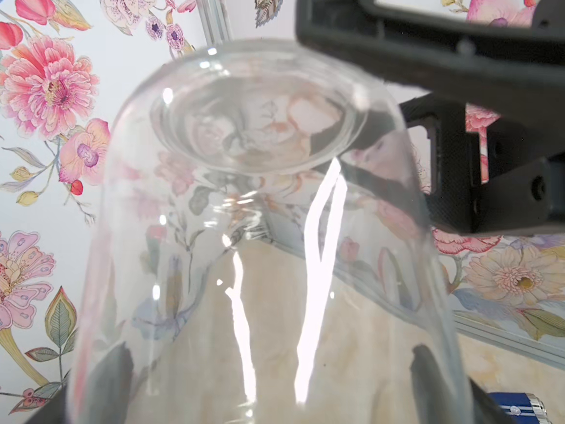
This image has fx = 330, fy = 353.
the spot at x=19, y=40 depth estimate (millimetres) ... 399
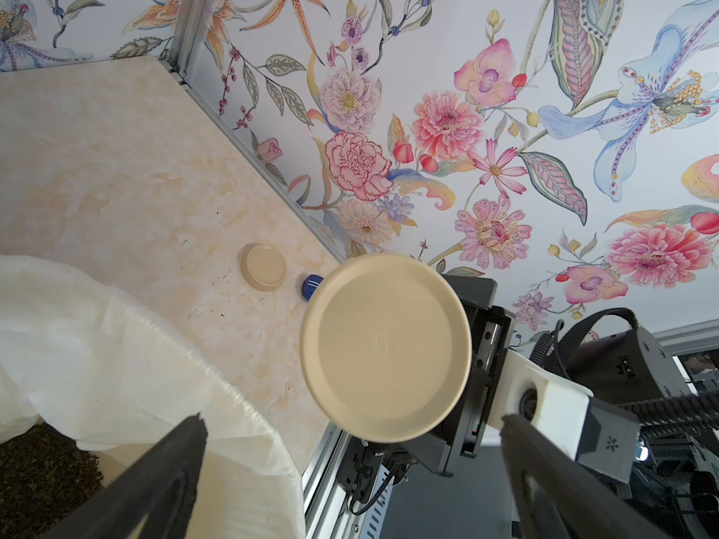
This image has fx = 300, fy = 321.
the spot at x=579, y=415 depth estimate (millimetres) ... 136
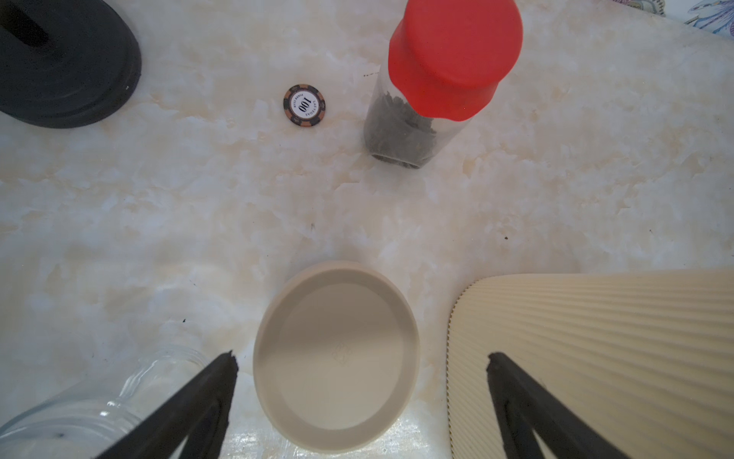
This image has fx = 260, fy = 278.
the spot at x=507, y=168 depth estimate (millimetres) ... 289
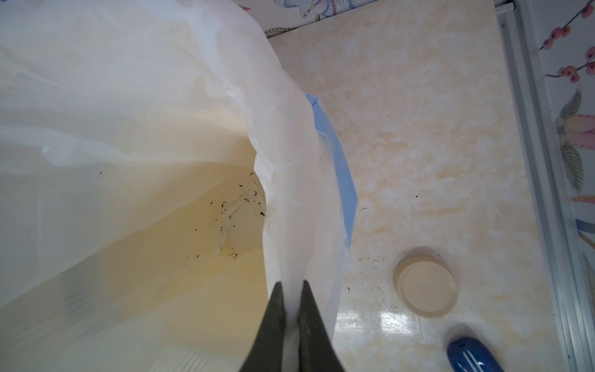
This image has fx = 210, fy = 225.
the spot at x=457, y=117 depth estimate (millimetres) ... 321
